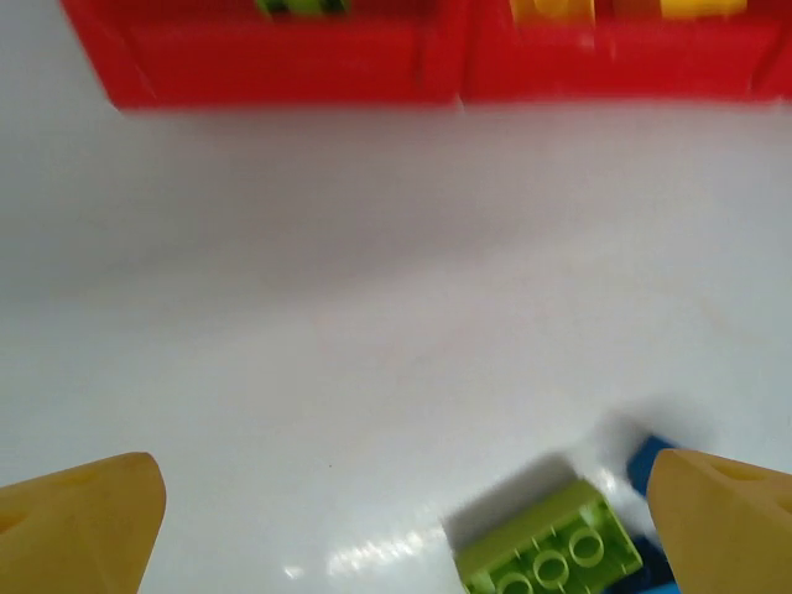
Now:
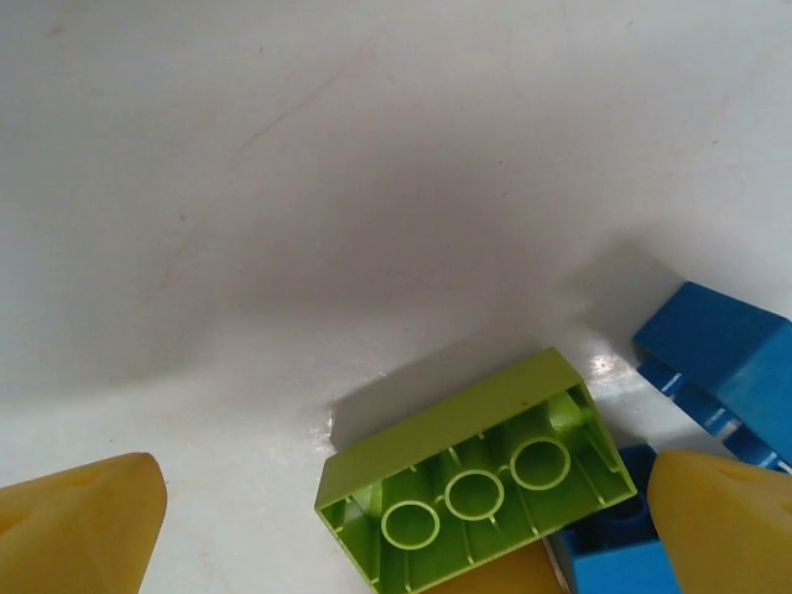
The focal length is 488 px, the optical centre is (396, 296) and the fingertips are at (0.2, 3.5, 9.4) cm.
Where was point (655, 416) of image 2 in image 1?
[646, 518]
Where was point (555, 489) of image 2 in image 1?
[597, 566]
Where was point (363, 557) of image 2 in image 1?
out of view
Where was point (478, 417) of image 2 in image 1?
[549, 519]
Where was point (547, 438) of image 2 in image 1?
[590, 533]
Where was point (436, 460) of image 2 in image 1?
[524, 551]
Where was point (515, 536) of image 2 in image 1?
out of view
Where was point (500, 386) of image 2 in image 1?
[556, 502]
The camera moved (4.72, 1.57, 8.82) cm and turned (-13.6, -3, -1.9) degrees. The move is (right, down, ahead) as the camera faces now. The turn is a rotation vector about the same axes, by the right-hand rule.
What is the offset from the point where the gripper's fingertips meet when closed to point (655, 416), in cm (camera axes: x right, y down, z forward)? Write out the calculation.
Same point in image 1: (646, 518)
Lens distortion: small, but the parallax is too slight for a reliable depth
Estimated depth ≈ 12.5 cm
Right of the camera = (x - centre x) × depth / focal length = (655 - 396) × 12.5 / 488 = 6.6 cm
Down from the camera = (y - centre y) × depth / focal length = (416 - 296) × 12.5 / 488 = 3.1 cm
Offset = (right, down, depth) - fingertips = (6.6, 3.1, 12.5) - (0.2, 3.5, 9.4) = (6.4, -0.4, 3.1) cm
Between the fingers? no
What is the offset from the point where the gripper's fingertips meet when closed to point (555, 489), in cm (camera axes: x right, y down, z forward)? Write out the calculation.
Same point in image 1: (597, 566)
Lens distortion: too large to triangulate
Estimated depth ≈ 10.8 cm
Right of the camera = (x - centre x) × depth / focal length = (555 - 396) × 10.8 / 488 = 3.5 cm
Down from the camera = (y - centre y) × depth / focal length = (489 - 296) × 10.8 / 488 = 4.3 cm
Offset = (right, down, depth) - fingertips = (3.5, 4.3, 10.8) - (0.2, 3.5, 9.4) = (3.3, 0.8, 1.4) cm
Between the fingers? maybe
